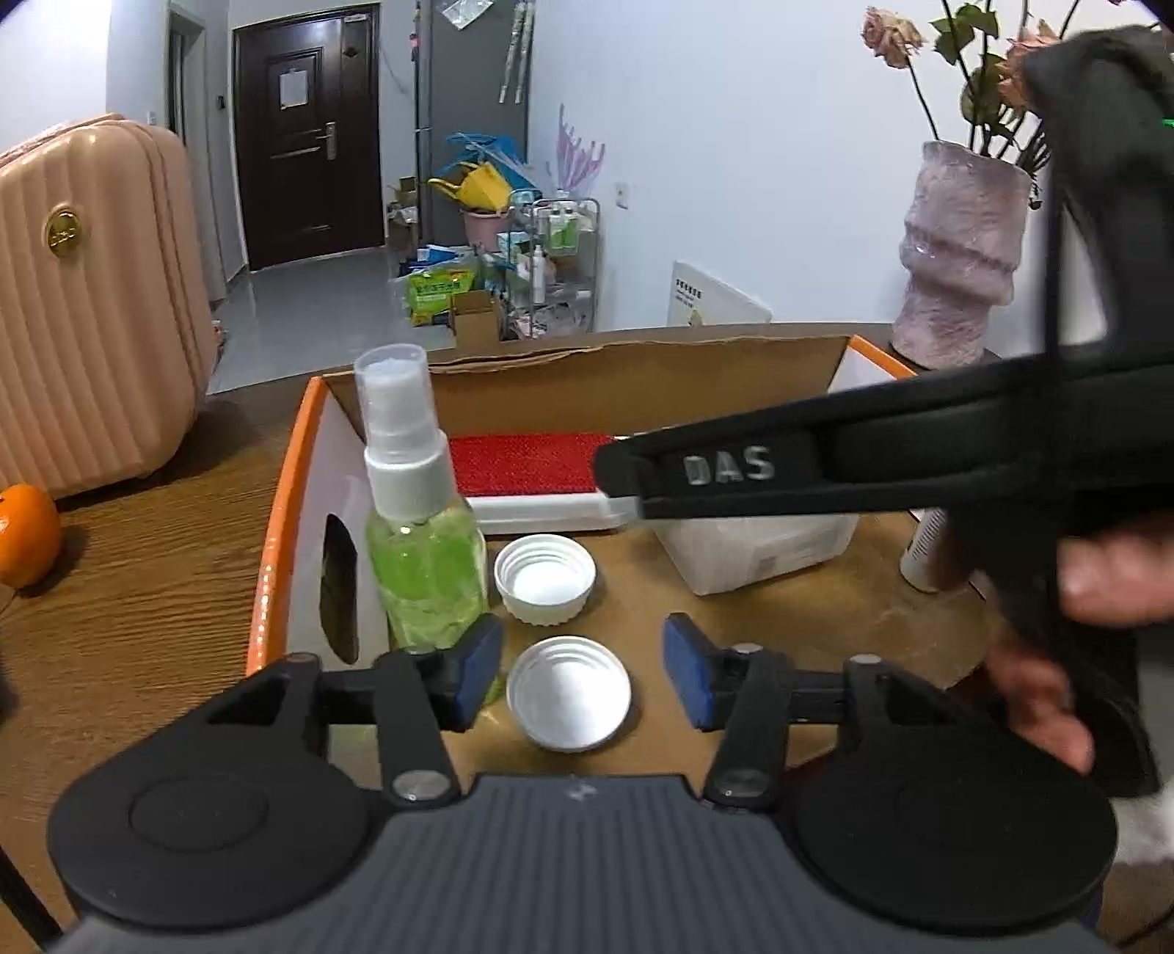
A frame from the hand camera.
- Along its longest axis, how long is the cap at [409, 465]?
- About 1.7 inches.
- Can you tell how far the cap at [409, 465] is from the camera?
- About 4.9 inches.
